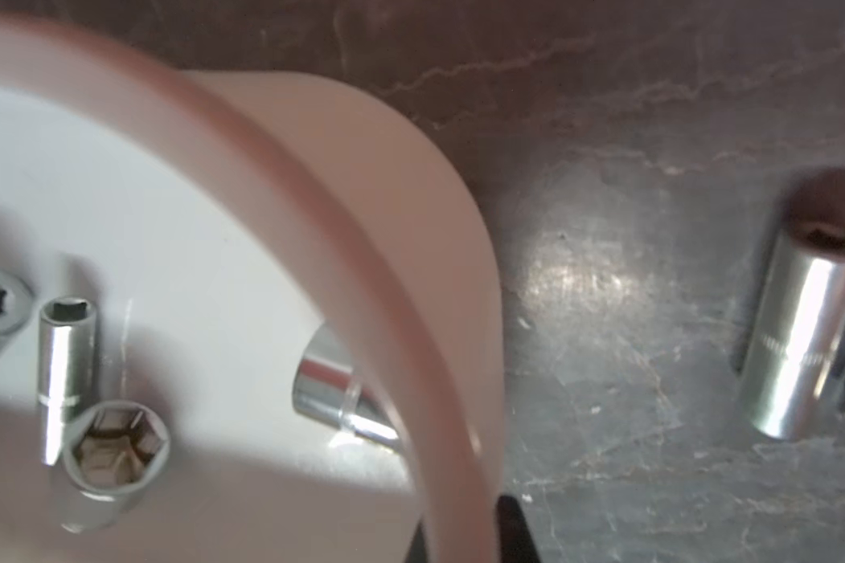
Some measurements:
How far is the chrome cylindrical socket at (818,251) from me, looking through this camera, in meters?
About 0.110m.
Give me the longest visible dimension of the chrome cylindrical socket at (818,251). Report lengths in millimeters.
About 49mm.
